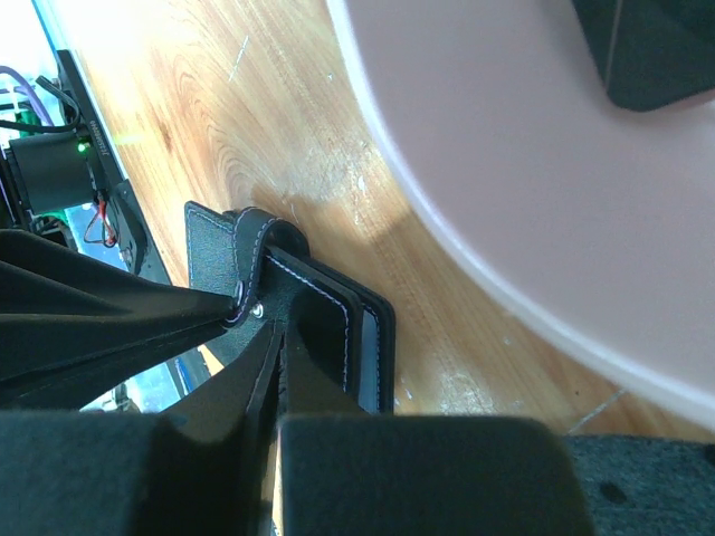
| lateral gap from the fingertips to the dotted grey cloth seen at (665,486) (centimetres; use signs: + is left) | -7 |
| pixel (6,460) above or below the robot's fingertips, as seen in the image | below |
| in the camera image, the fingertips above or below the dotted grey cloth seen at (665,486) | above |
